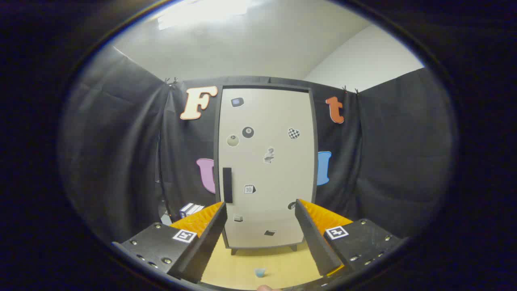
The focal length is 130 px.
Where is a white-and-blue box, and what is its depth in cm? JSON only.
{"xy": [190, 209], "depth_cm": 62.1}
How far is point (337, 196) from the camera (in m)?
0.952
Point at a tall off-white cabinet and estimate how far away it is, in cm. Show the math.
Pixel: (266, 170)
Edges: (218, 167), (315, 167)
Apparent span = 315 − 218 = 97 px
Actual span ≈ 35.6 cm
Distance = focal length × actual span ÷ apparent span = 130 × 35.6 ÷ 97 = 47.7 cm
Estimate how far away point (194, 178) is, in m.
0.877
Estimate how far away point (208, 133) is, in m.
0.901
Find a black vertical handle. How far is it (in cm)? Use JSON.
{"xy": [227, 184], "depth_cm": 44.5}
